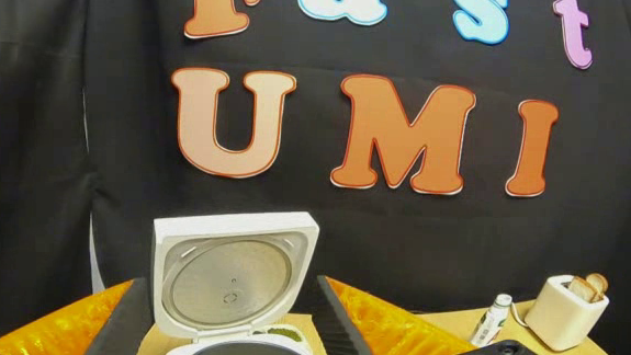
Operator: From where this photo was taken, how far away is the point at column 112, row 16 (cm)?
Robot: Its depth is about 75.5 centimeters.
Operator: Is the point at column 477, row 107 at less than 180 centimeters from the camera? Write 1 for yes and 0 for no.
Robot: 1
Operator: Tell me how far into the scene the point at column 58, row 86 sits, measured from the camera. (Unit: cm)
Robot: Depth: 68.9 centimeters.
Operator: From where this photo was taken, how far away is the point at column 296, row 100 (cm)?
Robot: Looks like 81.7 centimeters.
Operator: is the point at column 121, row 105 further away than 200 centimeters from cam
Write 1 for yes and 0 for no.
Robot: 0
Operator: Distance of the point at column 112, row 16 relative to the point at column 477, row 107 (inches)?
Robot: Roughly 40.3 inches.
